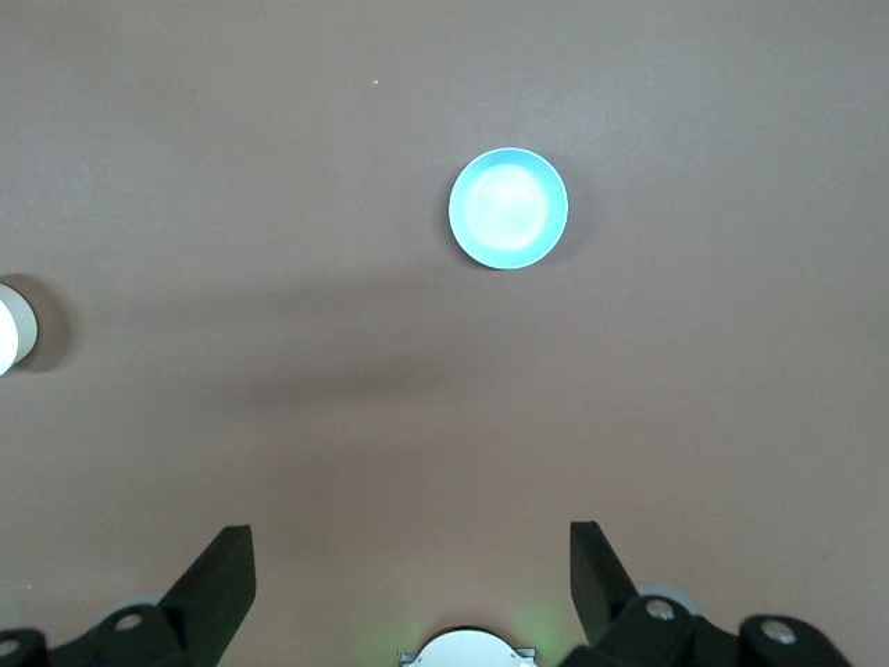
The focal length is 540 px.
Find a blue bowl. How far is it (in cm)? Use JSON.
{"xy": [510, 209], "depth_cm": 57.8}
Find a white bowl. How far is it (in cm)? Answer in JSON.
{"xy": [11, 327], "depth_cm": 58.4}
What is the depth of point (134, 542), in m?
0.70
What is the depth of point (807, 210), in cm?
56.8
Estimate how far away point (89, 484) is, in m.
0.68
